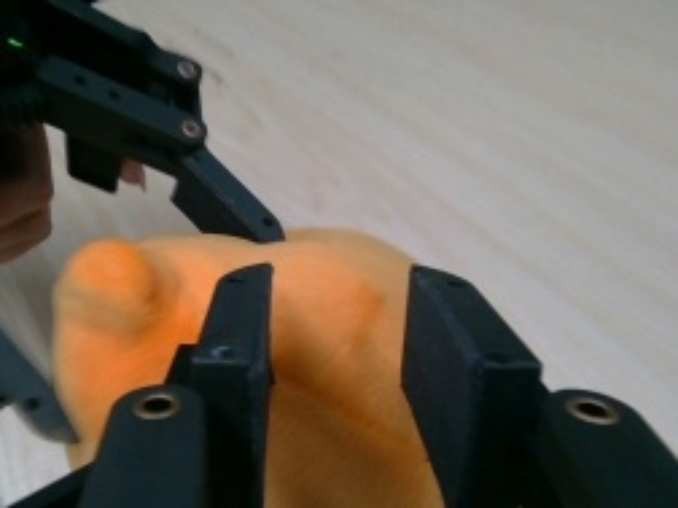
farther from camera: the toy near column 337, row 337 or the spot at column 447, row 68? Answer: the spot at column 447, row 68
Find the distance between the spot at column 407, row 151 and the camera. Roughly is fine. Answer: approx. 13 inches
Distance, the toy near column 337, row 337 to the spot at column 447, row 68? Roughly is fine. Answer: approx. 13 inches
